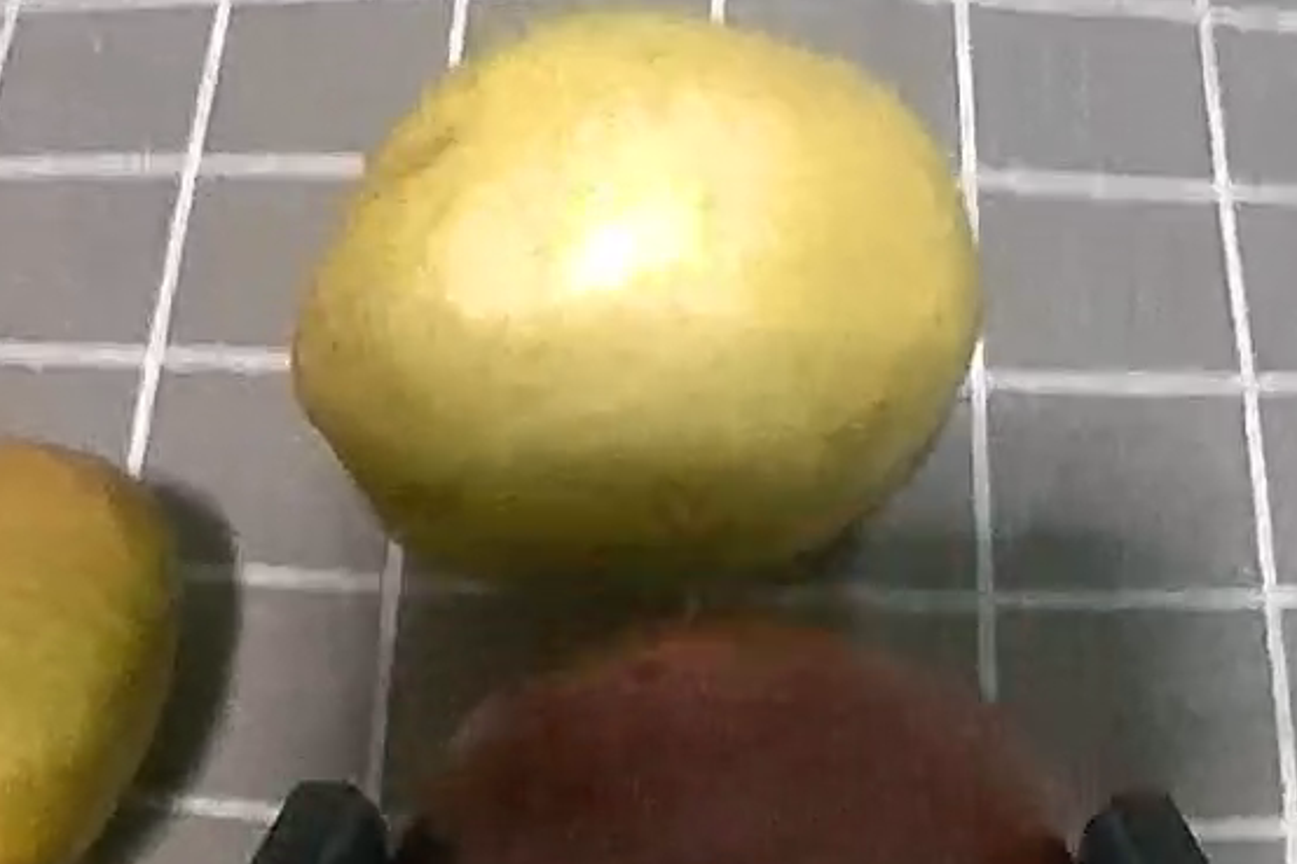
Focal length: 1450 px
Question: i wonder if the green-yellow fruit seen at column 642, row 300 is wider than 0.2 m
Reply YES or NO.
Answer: NO

